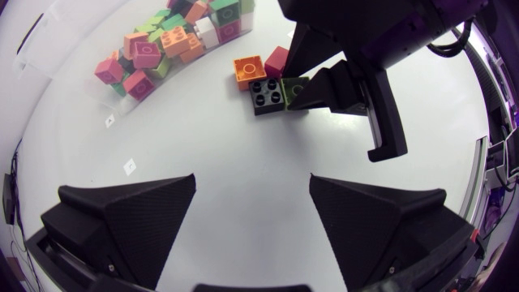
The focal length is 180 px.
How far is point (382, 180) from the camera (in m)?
0.167
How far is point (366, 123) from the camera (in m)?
0.189
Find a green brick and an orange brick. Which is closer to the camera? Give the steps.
Green brick: pixel (224, 7), depth ≈ 17.1 cm
Orange brick: pixel (249, 70), depth ≈ 20.0 cm
Compare the depths: 17.1 < 20.0
Closer: green brick
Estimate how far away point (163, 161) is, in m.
0.188
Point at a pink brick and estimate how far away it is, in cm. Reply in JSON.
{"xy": [109, 70], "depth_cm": 12.8}
